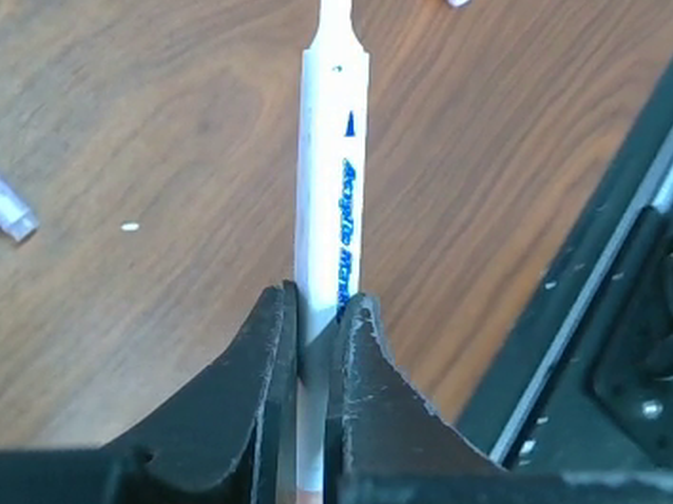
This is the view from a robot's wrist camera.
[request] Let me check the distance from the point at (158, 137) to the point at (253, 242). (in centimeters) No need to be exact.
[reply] 6 cm.
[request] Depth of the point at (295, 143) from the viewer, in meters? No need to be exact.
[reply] 0.32 m.
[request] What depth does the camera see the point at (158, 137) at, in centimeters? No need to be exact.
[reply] 29 cm.
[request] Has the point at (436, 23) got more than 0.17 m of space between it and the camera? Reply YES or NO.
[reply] YES.
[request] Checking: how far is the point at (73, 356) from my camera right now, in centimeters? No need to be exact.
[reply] 27 cm.
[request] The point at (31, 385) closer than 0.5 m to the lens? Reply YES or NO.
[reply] YES.
